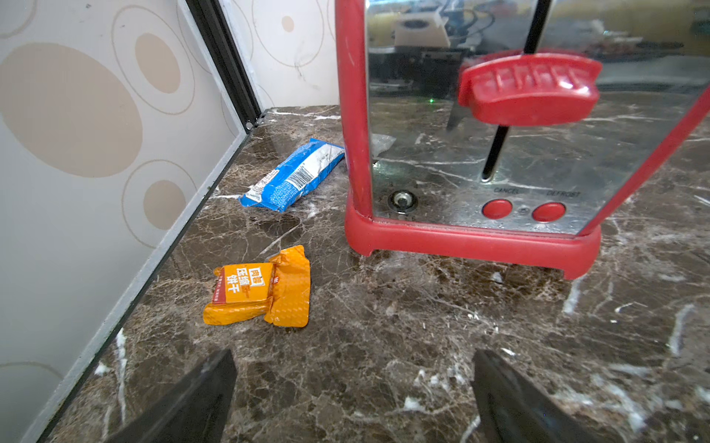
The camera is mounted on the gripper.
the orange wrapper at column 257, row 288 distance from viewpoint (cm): 19
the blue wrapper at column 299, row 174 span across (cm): 4
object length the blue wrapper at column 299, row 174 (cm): 11
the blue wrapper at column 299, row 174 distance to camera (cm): 26
